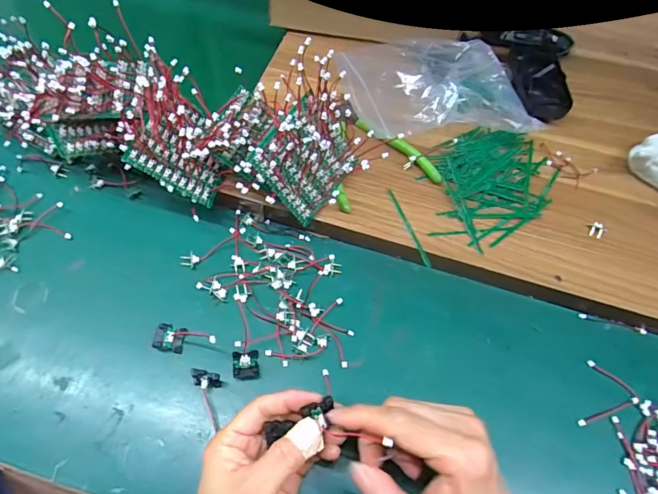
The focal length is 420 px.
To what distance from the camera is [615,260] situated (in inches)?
15.68

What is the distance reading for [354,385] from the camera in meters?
0.34

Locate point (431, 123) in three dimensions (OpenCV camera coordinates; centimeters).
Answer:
(10.0, -12.1, 42.2)

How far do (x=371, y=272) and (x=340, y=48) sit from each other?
11.04 inches

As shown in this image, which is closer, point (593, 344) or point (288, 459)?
point (288, 459)

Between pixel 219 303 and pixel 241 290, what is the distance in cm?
2.2

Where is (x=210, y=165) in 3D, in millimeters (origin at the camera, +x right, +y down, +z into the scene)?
(-107, -74, 379)

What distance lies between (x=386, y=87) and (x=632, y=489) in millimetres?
422

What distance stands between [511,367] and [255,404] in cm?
22.1

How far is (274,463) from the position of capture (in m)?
0.25

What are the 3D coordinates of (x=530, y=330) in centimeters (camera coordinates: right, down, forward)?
(17.6, 7.3, 38.1)

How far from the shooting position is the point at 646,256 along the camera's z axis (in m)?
0.40

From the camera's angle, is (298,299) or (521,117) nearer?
(298,299)

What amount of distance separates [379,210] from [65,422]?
0.31m

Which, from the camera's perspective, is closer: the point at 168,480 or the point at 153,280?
the point at 168,480

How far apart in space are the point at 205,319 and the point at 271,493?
0.16 metres

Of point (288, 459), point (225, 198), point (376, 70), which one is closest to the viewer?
point (288, 459)

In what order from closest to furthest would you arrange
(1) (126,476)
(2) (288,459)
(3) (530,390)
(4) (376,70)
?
(2) (288,459), (1) (126,476), (3) (530,390), (4) (376,70)

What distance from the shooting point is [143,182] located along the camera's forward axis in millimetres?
419

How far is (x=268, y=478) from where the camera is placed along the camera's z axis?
9.80 inches

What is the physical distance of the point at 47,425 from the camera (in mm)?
310

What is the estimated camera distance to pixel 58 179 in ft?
1.36

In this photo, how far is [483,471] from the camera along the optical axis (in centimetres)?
23.0
